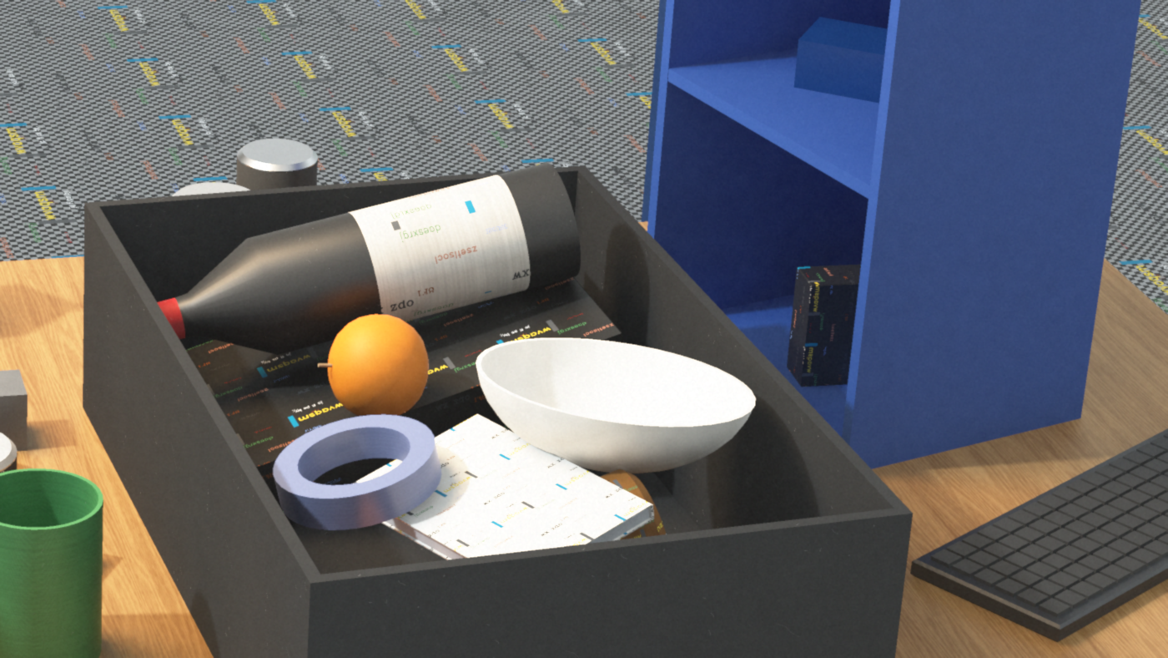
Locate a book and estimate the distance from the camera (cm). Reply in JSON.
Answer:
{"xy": [512, 498], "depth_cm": 222.4}

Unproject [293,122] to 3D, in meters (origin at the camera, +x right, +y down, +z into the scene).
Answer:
(-0.493, -0.350, 5.755)

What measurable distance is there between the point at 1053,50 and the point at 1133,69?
3.830 m

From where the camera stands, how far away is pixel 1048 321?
104.19 inches

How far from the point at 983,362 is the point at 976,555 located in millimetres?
224

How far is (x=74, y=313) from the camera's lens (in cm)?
275.9

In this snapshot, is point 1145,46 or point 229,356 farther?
point 1145,46

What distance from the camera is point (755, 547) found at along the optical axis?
2.134m

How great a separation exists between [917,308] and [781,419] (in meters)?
0.272

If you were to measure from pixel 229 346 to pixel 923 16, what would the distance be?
1.890ft

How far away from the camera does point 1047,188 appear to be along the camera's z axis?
2588 mm

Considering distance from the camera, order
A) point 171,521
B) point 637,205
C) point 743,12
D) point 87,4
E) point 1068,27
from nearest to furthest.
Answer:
point 171,521
point 1068,27
point 743,12
point 637,205
point 87,4

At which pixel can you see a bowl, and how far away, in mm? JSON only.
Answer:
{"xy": [613, 396], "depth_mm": 2388}

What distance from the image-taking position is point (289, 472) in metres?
2.237

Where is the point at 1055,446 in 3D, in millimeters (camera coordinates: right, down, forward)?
(370, 92, 2661)

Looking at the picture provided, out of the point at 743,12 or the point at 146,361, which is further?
the point at 743,12

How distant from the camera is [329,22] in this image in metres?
6.226

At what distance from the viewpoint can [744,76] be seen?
269.6 cm

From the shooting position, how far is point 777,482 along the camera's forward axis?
2.344 metres
